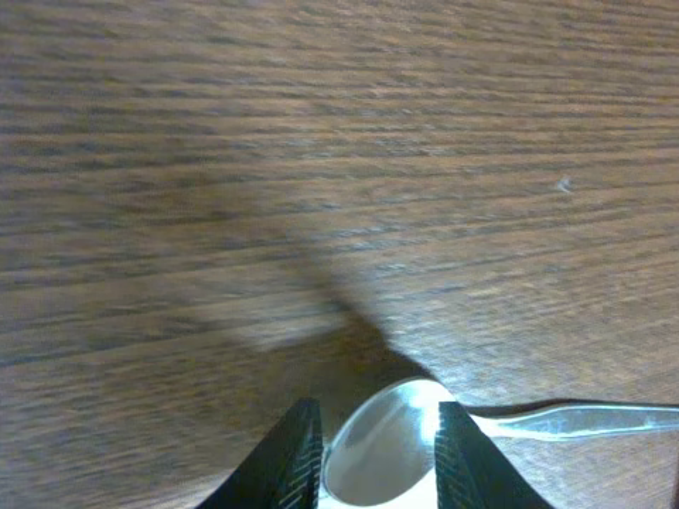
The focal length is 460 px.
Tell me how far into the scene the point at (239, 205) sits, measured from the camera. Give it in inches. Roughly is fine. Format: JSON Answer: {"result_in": 4}
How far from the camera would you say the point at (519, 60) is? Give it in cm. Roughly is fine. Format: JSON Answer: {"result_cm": 11}
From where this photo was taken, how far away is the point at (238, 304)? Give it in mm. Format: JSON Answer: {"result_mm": 93}
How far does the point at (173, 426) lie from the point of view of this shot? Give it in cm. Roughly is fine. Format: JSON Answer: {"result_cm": 9}
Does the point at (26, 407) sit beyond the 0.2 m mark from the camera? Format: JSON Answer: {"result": false}
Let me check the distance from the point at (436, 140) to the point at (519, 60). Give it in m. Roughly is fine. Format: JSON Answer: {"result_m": 0.03}
